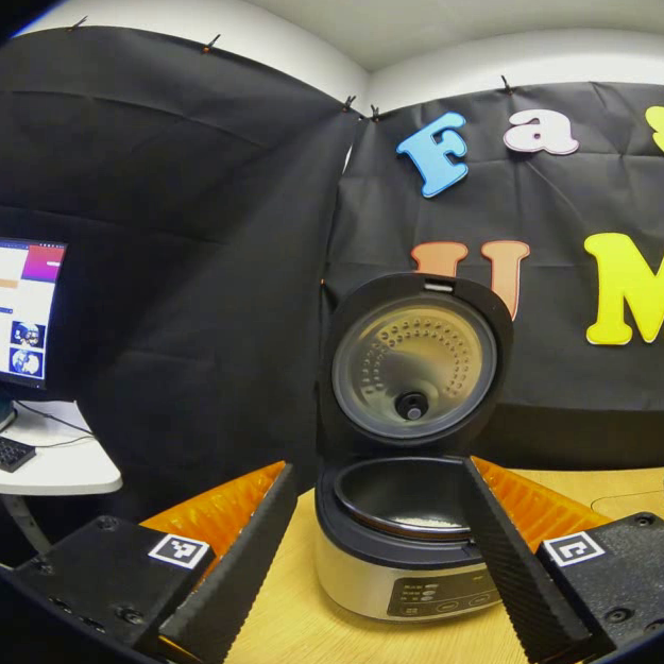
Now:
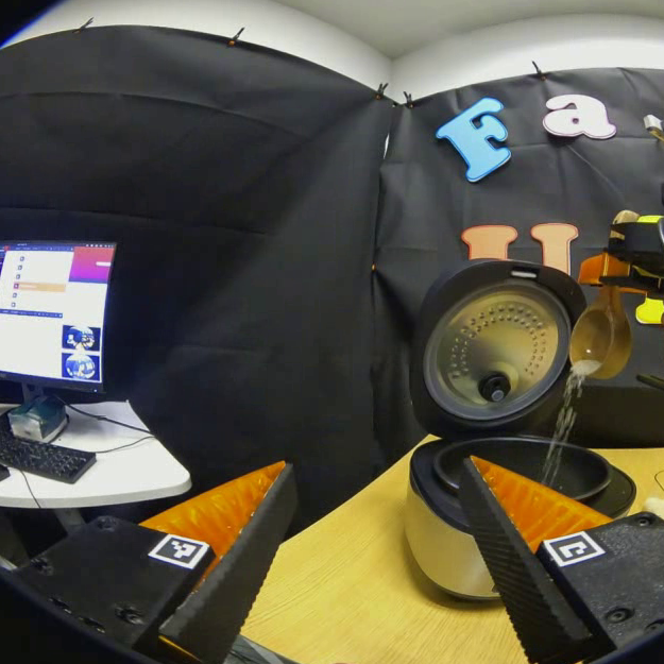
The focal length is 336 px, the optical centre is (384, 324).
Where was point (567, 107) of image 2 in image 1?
[531, 123]
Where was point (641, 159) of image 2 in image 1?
[601, 175]
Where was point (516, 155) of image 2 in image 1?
[474, 171]
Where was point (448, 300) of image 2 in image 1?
[358, 311]
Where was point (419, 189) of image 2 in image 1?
[374, 204]
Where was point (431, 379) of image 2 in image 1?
[342, 394]
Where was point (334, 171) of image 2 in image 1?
[291, 183]
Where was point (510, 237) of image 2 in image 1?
[460, 254]
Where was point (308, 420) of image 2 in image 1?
[250, 431]
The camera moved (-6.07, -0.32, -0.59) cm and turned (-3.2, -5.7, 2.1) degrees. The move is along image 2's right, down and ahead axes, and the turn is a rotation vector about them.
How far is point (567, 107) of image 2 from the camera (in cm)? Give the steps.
Same point in image 1: (531, 123)
Lens distortion: too large to triangulate
Depth ≈ 69.3 cm
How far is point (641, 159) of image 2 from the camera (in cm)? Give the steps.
Same point in image 1: (601, 175)
Lens distortion: too large to triangulate
Depth ≈ 56.9 cm
